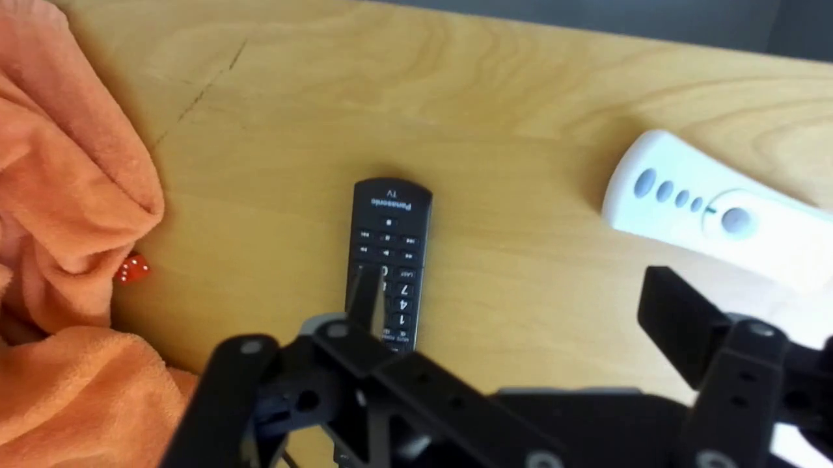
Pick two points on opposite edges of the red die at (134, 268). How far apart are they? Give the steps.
Real size ≈ 2.4 cm
Opposite edges: (121, 283), (144, 257)
Apparent size = √((144 - 121)² + (283 - 257)²) = 35 px
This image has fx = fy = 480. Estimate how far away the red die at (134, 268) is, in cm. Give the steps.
Distance from the camera = focal length · real size / apparent size = 480 · 2.4 / 35 = 32.9 cm
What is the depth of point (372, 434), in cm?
9.8
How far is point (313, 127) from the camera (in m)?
0.317
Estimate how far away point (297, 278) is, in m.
0.344
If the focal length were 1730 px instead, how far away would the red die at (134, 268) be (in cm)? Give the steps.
Distance from the camera = focal length · real size / apparent size = 1730 · 2.4 / 35 = 118.6 cm
